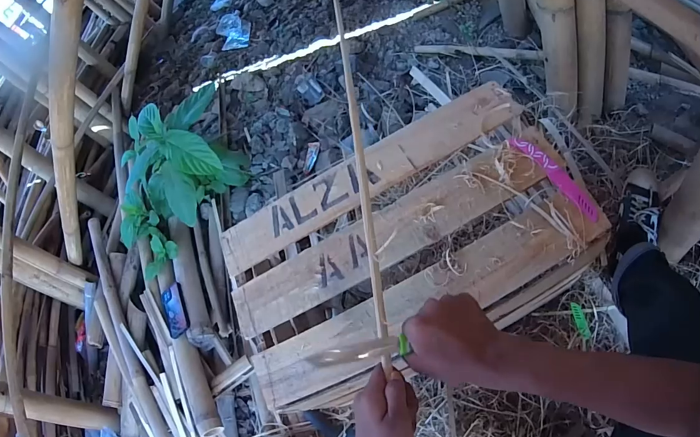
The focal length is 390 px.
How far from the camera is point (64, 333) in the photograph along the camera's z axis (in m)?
1.288

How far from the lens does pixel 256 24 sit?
182.9 centimetres

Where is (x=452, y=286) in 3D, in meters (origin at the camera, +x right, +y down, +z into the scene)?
(0.145, 0.095, 0.524)

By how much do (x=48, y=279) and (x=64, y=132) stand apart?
712 mm

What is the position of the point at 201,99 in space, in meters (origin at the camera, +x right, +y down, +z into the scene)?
(-0.466, -0.380, 1.105)

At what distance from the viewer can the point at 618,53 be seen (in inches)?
28.97

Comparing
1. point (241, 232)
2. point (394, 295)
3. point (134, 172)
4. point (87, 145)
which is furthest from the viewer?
point (87, 145)

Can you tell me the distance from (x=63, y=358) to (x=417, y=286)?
1.634m

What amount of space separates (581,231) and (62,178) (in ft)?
3.791

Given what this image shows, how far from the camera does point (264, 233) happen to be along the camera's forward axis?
0.672m

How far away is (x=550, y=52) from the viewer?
2.400 feet

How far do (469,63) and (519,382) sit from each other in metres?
1.148

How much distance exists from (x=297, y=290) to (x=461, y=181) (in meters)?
0.310

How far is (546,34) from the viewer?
70.1 centimetres

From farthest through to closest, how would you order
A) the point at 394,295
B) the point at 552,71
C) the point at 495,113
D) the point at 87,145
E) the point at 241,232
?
the point at 87,145
the point at 552,71
the point at 241,232
the point at 495,113
the point at 394,295

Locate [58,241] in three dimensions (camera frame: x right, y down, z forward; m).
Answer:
(-1.277, 0.091, 1.328)

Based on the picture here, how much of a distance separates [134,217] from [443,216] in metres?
1.042

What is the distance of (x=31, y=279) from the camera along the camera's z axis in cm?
103.6

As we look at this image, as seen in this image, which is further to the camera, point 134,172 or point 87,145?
point 87,145

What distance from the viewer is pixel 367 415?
0.324 m

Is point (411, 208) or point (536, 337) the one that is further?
point (536, 337)

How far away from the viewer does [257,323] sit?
1.990ft
